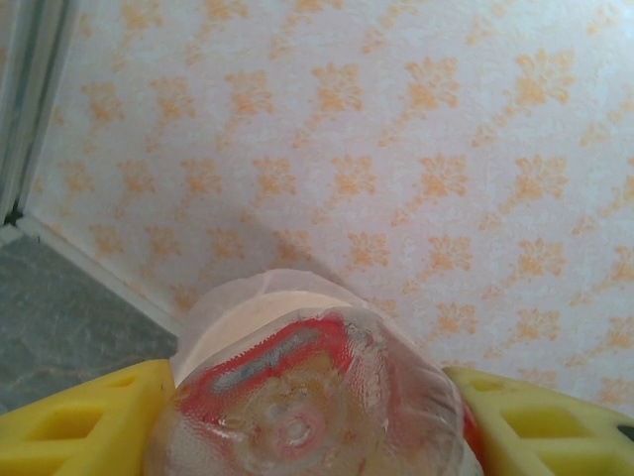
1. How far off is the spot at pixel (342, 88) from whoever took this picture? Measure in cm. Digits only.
39.1
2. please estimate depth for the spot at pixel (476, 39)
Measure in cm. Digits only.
34.4
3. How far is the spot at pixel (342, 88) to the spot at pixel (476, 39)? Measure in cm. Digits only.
12.8
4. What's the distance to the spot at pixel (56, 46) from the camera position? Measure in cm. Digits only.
42.6
